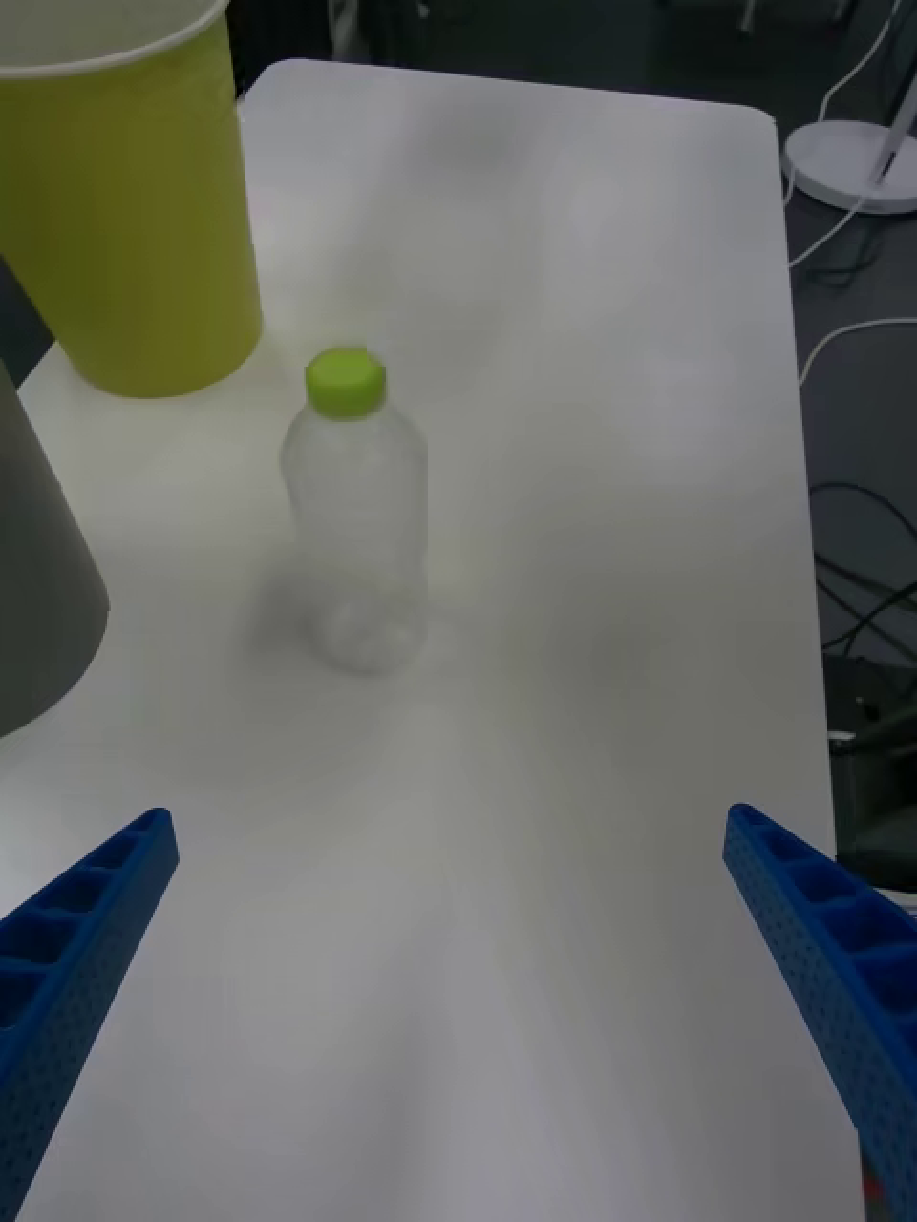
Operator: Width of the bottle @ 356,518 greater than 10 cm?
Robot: No
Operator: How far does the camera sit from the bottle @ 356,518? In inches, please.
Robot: 12.9 in
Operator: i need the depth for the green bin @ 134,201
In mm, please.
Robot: 447 mm
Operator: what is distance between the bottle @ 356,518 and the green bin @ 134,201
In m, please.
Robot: 0.281 m
